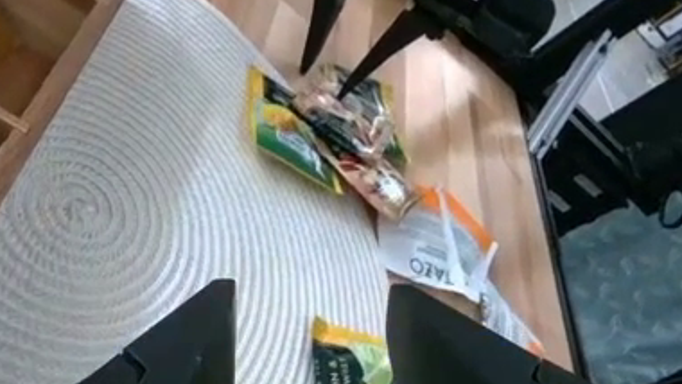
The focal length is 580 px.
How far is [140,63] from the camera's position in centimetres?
29.3

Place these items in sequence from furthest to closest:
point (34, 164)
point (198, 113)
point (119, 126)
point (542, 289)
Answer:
point (542, 289), point (198, 113), point (119, 126), point (34, 164)

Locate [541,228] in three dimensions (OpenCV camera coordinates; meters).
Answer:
(0.179, 0.034, 0.551)

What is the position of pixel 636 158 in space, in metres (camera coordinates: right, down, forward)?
(0.383, -0.043, 0.811)

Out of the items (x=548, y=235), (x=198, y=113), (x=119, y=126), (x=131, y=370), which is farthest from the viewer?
(x=548, y=235)

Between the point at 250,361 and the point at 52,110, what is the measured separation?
129 mm

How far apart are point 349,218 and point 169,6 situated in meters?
0.163

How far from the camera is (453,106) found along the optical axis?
1.841 feet

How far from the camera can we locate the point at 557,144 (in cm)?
74.6

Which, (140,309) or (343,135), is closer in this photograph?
(140,309)

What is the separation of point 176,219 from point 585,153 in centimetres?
62.6

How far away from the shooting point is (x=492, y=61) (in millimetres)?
692

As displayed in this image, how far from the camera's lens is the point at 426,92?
1.756ft

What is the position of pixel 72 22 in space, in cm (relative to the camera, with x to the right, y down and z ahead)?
(-10.5, -6.7, 21.9)

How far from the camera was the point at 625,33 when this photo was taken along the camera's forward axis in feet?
2.140

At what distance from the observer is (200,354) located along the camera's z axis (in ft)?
0.234

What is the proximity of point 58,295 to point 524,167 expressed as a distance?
1.626 ft

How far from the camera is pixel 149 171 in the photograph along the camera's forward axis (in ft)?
0.855

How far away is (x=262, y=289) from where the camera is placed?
0.890 feet

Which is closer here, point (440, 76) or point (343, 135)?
point (343, 135)

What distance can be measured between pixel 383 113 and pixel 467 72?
23.0 cm

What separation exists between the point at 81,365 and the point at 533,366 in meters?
0.169

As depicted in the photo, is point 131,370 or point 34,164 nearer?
point 131,370
